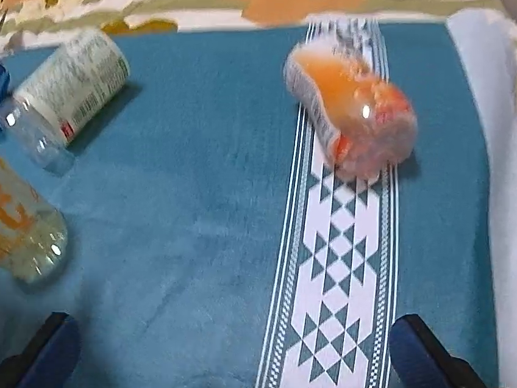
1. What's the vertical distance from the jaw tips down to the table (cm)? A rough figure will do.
8
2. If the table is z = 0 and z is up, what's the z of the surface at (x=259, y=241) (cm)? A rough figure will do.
0
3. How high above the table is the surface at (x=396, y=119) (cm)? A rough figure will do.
5
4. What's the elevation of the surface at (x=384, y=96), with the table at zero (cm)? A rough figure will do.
6
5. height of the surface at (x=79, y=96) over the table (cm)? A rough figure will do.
4
